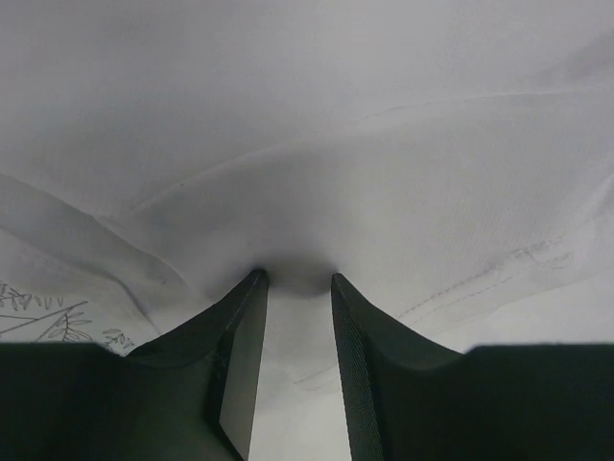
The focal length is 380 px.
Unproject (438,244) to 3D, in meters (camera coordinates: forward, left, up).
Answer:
(0.153, -0.057, -0.004)

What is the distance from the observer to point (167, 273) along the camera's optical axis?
14.4 cm

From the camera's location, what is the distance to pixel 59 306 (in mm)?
146

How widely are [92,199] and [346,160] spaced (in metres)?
0.09

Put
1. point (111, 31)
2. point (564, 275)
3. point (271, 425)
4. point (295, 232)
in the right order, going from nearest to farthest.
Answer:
point (111, 31) → point (295, 232) → point (564, 275) → point (271, 425)

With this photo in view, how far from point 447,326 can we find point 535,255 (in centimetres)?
5.1

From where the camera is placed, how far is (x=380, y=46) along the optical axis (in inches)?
4.35

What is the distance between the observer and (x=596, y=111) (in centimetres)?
13.1

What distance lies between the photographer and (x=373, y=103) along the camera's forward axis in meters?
0.12

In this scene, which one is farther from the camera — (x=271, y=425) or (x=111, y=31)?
(x=271, y=425)

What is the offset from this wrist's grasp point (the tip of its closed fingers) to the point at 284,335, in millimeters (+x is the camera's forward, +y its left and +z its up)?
(21, 5, -28)

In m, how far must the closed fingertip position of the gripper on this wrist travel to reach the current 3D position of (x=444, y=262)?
0.06

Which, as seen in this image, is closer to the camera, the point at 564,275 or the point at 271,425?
the point at 564,275

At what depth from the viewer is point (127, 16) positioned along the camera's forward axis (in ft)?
0.32

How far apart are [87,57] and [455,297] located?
0.544 feet

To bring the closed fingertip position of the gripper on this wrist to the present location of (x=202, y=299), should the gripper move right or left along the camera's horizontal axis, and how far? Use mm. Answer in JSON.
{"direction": "left", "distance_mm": 38}

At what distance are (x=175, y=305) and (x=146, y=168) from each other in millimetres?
60

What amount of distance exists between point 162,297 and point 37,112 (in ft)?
0.25

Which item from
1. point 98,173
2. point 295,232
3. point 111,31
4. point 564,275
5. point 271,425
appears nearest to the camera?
point 111,31

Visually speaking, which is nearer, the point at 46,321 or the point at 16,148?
the point at 16,148

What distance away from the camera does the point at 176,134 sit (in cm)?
11.7

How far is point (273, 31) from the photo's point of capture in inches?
4.12

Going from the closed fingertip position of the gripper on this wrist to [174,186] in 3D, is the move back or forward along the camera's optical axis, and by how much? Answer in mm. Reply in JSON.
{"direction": "back", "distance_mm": 24}

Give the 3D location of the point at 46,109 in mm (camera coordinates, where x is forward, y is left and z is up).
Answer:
(108, 73, 36)

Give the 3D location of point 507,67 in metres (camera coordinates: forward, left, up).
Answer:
(0.118, -0.066, 0.053)

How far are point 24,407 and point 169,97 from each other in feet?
0.32

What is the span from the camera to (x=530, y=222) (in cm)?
15.3
